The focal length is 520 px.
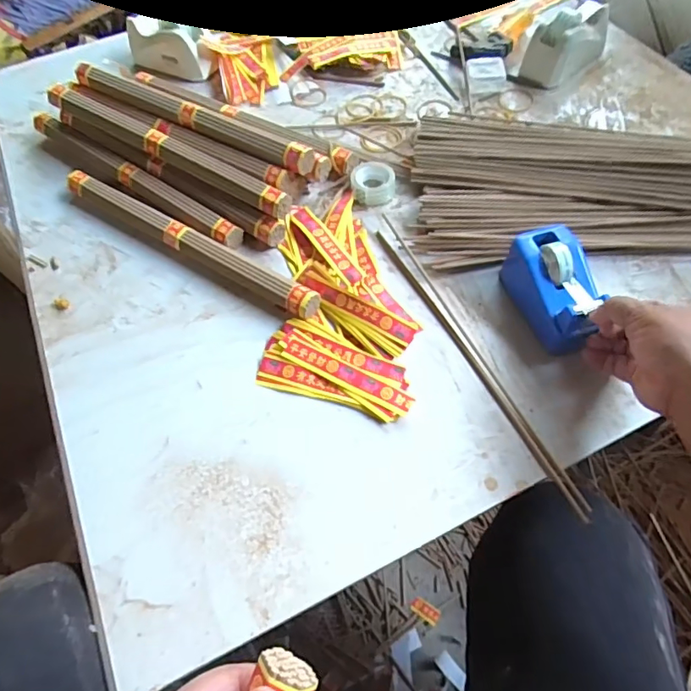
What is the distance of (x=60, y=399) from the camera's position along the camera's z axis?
0.443 metres

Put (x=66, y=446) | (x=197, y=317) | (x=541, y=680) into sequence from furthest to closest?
(x=197, y=317), (x=66, y=446), (x=541, y=680)

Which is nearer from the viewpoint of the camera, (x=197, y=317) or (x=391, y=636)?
(x=197, y=317)

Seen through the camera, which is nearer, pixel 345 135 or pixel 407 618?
pixel 345 135

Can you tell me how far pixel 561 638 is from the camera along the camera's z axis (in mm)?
387

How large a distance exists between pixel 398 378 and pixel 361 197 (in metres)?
0.213

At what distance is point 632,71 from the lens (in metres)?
0.649

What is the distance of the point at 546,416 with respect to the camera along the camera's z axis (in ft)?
1.361

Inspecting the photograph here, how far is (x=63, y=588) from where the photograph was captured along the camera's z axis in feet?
1.183

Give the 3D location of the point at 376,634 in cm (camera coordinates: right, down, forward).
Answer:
(4.3, 39.8, 71.6)

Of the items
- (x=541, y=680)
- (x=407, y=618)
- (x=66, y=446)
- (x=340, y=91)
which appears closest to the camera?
(x=541, y=680)

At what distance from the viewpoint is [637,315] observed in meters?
0.357

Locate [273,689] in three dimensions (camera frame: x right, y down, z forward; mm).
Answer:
(-28, 135, 204)

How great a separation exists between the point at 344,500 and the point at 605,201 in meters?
0.388

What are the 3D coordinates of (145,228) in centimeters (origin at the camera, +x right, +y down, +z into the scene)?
(-20.4, -11.9, 52.9)

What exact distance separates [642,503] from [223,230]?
0.722m

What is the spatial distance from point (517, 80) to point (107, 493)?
639mm

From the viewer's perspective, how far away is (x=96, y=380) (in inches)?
17.75

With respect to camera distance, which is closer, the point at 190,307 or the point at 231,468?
the point at 231,468

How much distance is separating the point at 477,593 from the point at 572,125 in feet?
1.686

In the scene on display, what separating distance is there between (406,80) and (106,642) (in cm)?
66.0

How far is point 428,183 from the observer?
539mm

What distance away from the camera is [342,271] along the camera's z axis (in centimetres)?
47.9
